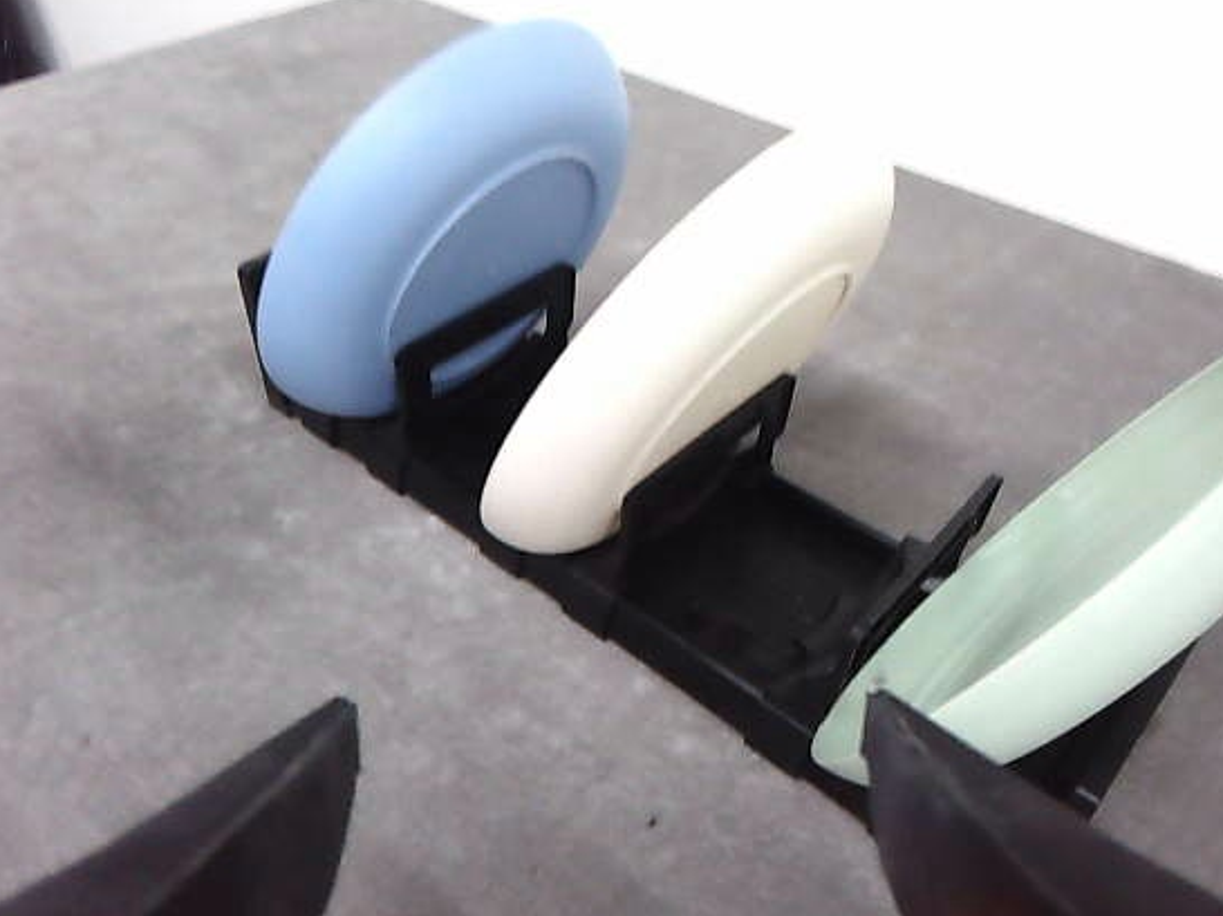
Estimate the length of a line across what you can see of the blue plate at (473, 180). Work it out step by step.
Physical size ≈ 17.8 cm
Edges: (260, 349), (616, 74)
Size in pixels = sqrt((616 - 260)^2 + (349 - 74)^2) = 450 px
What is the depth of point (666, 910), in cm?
32.8
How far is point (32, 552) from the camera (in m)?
0.433
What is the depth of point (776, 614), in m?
0.416
